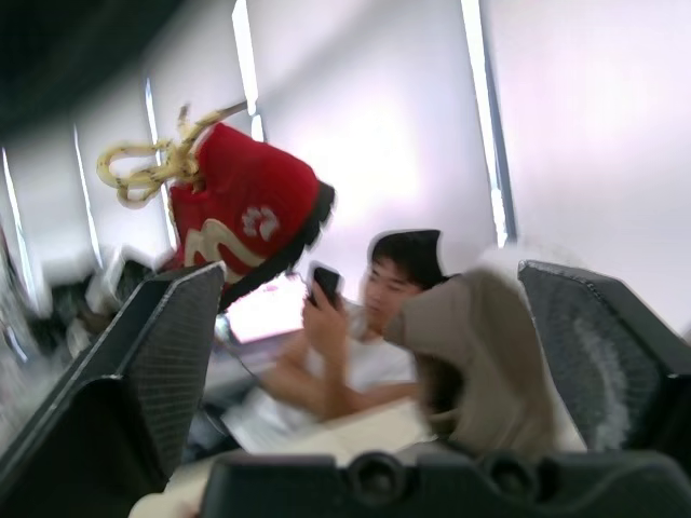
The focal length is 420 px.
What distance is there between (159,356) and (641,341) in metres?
0.07

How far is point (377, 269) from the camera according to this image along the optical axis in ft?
3.38

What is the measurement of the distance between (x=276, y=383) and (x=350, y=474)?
110.4 centimetres

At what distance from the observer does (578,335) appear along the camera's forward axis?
7.6 centimetres

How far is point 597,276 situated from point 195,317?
0.08 meters

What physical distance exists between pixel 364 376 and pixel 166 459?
90.8 cm

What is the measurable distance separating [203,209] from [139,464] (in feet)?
0.53

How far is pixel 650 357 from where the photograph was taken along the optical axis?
0.06 meters

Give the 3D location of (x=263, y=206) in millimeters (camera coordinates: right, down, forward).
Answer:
(-39, -25, 201)

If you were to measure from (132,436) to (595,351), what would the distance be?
0.08m

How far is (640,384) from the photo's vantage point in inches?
2.40

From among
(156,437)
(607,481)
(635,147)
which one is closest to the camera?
(607,481)

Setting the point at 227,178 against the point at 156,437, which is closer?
the point at 156,437

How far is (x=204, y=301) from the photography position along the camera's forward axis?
8.9 cm

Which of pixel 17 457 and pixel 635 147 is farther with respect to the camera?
pixel 635 147

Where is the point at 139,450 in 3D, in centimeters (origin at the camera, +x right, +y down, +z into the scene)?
(-3.2, 2.9, 6.4)

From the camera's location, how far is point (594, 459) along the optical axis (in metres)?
0.04

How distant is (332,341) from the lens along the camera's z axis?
0.90 metres

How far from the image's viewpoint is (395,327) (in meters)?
0.25

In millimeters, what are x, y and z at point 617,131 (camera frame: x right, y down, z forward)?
(555, -263, 852)

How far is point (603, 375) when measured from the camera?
0.07 m

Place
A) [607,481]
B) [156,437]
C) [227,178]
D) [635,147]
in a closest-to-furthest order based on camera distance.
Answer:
[607,481] → [156,437] → [227,178] → [635,147]

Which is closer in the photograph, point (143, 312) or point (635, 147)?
point (143, 312)
